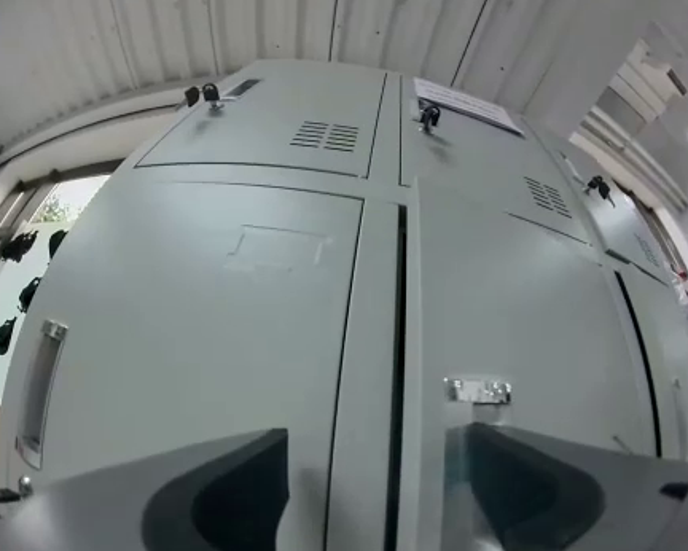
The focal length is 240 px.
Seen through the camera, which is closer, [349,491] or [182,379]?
[349,491]

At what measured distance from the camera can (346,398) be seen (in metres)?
0.116

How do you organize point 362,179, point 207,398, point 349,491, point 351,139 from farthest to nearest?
point 351,139, point 362,179, point 207,398, point 349,491

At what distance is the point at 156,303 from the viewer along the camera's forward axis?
140mm

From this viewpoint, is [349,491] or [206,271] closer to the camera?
[349,491]

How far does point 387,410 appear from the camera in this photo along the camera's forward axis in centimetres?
11.3

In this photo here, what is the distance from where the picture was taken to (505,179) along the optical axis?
0.827 feet

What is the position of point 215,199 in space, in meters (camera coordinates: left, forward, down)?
(0.106, 0.193, -0.064)

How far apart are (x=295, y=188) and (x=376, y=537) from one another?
243 mm

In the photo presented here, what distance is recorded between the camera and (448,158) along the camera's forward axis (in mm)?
256

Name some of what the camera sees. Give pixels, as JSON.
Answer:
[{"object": "handle", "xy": [480, 545]}]

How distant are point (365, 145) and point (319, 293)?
0.185m

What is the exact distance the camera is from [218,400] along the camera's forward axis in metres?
0.112

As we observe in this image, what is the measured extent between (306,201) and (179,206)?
108 millimetres

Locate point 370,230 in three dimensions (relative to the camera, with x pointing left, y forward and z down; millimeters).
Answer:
(-19, 182, -35)

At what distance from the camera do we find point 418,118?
0.306 meters

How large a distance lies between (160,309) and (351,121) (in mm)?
280

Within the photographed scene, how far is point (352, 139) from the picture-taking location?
10.07 inches
